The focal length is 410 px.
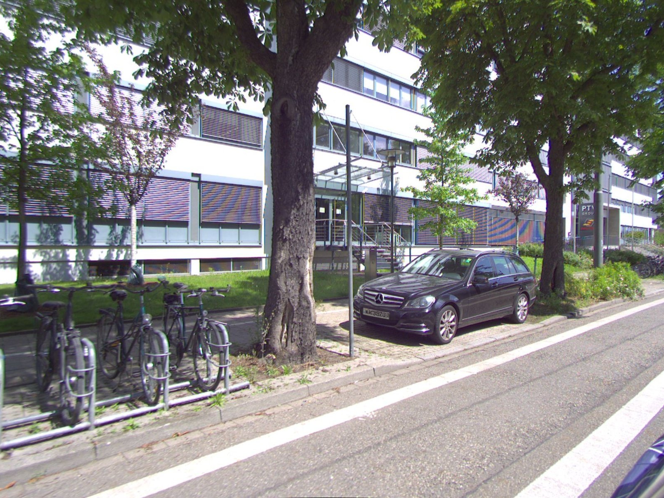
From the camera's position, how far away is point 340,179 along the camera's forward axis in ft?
64.4

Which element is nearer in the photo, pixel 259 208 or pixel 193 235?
pixel 193 235

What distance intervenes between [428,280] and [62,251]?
12.9 metres

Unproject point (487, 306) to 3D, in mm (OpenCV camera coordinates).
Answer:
(2822, 1005, 7490)

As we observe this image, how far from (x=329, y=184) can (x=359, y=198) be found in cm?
220

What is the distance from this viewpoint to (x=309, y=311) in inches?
353

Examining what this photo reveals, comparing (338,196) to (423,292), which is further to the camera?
(338,196)

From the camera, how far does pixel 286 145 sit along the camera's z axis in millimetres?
5066

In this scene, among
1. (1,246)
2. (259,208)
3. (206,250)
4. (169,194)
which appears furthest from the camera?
(259,208)

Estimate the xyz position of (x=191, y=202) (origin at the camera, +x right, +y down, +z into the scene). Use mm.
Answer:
(-5783, -1830, 16880)

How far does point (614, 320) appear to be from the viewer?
817 cm

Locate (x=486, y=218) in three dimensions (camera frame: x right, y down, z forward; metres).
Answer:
(10.61, -2.01, 28.32)

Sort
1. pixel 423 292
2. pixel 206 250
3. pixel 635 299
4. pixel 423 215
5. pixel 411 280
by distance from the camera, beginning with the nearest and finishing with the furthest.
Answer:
pixel 423 292, pixel 411 280, pixel 635 299, pixel 206 250, pixel 423 215

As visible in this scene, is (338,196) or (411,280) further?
(338,196)

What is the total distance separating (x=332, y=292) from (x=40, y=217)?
1010cm

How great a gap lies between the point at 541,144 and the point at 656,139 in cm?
2048

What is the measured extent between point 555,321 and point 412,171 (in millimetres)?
15576

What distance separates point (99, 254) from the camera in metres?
14.7

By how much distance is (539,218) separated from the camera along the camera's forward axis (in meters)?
37.5

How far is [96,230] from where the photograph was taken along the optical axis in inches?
577

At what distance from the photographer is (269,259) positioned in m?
19.2

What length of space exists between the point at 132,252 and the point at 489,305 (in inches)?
403

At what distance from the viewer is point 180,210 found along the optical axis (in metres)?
17.6
